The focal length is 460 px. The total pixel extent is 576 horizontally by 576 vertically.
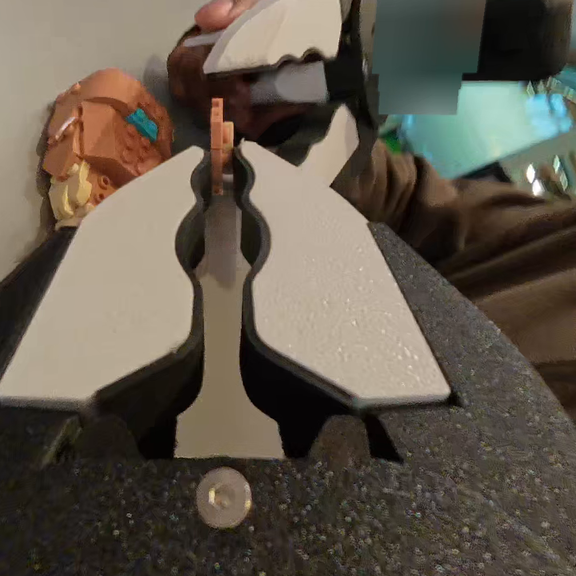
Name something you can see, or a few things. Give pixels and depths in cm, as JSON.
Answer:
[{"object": "model", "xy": [106, 140], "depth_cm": 15.6}]

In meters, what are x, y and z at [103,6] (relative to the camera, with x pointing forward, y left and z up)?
(0.227, 0.109, 0.163)

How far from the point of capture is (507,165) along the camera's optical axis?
306.1 cm

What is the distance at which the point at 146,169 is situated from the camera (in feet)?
0.551

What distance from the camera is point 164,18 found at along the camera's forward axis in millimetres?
303

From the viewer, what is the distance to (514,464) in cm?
6.7

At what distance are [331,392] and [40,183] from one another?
0.138 metres

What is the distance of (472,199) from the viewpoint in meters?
0.453

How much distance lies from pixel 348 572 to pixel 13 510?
0.035m

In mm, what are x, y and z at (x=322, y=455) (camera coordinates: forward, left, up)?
(64, -3, -19)

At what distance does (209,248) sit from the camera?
25.9cm

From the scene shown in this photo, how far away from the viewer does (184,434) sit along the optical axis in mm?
194

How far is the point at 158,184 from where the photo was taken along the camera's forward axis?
102 millimetres
